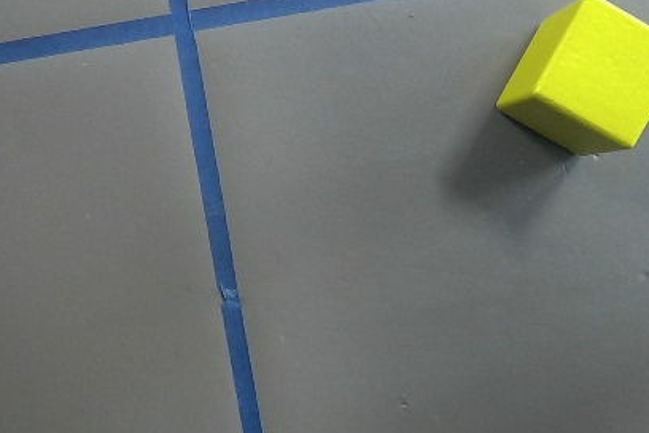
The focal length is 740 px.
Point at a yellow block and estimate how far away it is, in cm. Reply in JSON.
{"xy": [590, 74], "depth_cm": 31.2}
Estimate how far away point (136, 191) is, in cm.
36.1
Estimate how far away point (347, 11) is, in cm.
35.6
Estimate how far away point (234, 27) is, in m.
0.356
